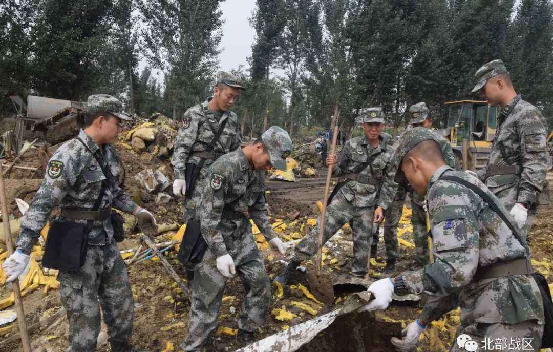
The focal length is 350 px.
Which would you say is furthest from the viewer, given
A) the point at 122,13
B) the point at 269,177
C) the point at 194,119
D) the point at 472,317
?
the point at 122,13

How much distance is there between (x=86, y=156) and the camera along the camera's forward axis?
254cm

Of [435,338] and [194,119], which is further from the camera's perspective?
[194,119]

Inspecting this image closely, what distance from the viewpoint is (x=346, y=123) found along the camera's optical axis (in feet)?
67.8

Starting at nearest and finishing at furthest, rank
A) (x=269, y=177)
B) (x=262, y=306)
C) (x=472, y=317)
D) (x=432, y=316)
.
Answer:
(x=472, y=317) < (x=432, y=316) < (x=262, y=306) < (x=269, y=177)

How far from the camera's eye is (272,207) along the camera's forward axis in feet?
27.3

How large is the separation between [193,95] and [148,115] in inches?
495

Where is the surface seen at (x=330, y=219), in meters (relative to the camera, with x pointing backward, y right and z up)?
(-4.34, 0.67, -0.54)

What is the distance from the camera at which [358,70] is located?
19.5 meters

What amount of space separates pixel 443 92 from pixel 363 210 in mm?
19960

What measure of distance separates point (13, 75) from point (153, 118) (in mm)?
8460

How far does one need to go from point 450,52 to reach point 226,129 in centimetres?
2085

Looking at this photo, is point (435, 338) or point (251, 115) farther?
point (251, 115)

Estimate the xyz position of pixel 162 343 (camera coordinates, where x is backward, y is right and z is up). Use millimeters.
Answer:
(-3182, -1038, -1525)

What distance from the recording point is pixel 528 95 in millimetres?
25359

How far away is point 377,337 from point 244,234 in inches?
51.7

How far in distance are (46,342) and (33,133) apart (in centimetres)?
857

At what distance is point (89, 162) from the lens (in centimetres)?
256

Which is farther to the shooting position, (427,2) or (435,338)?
(427,2)

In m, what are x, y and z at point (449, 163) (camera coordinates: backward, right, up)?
(-3.95, 1.95, 0.14)

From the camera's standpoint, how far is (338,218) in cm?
433

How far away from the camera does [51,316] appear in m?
3.62

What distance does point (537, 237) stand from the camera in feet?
20.0
